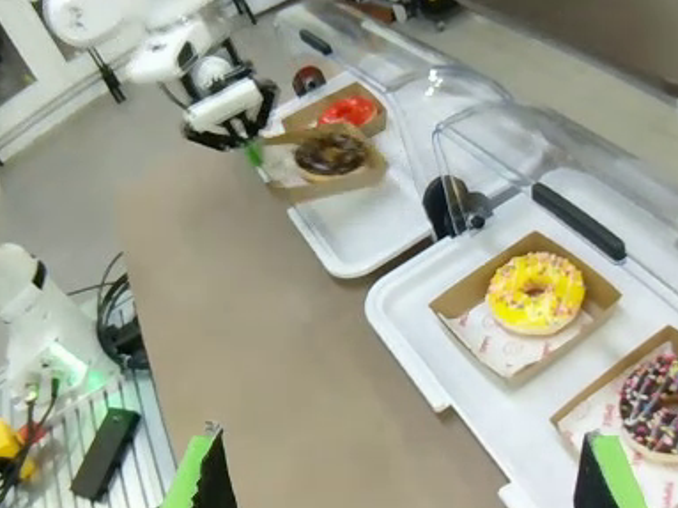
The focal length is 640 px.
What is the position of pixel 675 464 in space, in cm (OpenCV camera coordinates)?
(26.3, 16.4, 43.7)

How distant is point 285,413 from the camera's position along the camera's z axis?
2.119ft

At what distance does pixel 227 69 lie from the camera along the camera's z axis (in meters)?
0.649

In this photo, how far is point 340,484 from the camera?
56.4cm

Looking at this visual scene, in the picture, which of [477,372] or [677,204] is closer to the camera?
[677,204]

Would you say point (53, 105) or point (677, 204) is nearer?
point (677, 204)

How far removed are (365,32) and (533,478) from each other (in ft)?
1.888

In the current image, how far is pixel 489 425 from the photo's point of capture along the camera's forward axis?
0.540m

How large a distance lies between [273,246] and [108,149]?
292.4cm

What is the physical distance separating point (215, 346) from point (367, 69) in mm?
367

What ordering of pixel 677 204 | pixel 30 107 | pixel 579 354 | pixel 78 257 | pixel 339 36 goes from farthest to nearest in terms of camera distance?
pixel 30 107, pixel 78 257, pixel 339 36, pixel 579 354, pixel 677 204

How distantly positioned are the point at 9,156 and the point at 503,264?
430.8cm

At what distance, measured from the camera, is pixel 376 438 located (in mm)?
586

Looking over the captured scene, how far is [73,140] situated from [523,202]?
3.658 meters

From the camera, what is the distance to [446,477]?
530mm

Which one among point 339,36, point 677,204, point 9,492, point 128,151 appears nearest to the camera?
point 677,204

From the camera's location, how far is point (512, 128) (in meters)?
0.538

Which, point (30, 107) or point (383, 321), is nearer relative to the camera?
point (383, 321)

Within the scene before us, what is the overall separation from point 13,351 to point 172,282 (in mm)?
342

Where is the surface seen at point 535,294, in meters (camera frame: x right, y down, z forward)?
(0.188, 0.038, 0.595)

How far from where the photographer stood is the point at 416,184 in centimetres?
73.5

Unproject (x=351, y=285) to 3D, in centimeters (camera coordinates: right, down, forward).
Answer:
(1.4, 3.6, 73.6)

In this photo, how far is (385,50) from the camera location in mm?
739
